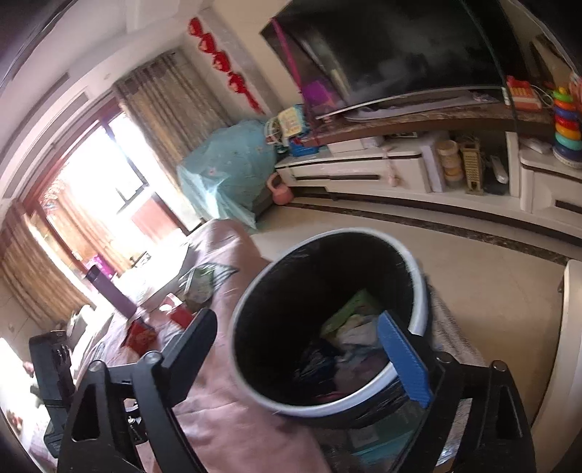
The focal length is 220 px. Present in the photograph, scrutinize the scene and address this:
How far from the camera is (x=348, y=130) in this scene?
92.0 cm

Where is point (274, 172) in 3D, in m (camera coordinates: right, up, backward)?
(-0.168, 0.603, -1.675)

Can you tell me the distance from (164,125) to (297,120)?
168.4 centimetres

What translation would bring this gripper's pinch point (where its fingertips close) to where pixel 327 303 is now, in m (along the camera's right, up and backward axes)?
(0.044, -0.040, -0.175)

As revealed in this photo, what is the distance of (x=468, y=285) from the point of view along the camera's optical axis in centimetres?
54.9

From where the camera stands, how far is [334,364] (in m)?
0.235

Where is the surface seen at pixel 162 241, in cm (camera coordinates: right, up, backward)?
(-228.7, 14.4, -334.9)

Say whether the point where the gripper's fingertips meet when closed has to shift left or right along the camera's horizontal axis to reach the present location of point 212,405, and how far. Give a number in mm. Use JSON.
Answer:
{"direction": "left", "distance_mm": 92}

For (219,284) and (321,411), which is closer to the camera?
(321,411)

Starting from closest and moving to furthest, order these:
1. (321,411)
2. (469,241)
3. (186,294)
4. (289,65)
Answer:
(321,411) → (186,294) → (469,241) → (289,65)

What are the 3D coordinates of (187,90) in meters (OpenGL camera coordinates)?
(-1.252, 1.843, -1.890)

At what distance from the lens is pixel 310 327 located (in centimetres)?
29.5

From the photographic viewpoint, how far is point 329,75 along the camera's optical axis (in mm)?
920

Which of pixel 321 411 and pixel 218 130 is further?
pixel 218 130

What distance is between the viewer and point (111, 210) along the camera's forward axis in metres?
2.788

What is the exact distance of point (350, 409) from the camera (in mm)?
125

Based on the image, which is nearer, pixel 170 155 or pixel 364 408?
pixel 364 408

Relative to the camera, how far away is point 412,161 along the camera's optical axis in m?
0.758

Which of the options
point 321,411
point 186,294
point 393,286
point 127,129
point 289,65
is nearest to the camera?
point 321,411

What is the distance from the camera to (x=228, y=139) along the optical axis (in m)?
1.681

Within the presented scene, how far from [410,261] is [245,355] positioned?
0.599 ft

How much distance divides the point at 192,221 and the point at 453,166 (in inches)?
103.53

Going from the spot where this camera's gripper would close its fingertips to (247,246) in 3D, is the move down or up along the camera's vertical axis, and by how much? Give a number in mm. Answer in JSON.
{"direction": "up", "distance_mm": 44}

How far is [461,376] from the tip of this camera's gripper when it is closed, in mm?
96

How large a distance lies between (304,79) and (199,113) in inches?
64.84

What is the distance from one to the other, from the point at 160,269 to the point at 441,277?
34.91 inches

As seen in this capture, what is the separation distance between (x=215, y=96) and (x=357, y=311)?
2.799 m
